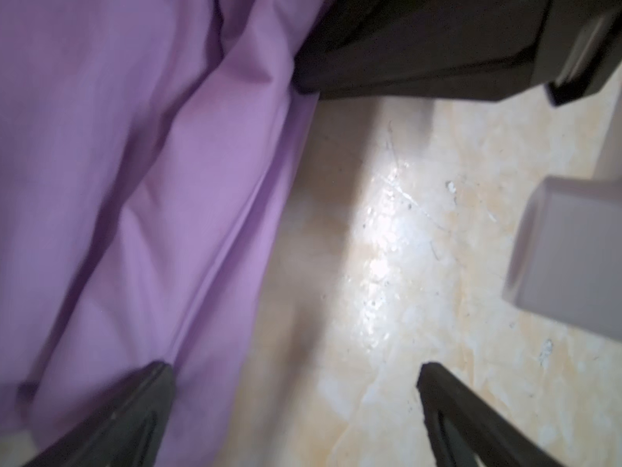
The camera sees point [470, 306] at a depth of 157 millimetres.
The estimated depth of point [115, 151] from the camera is 90 millimetres.
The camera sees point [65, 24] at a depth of 80 millimetres.
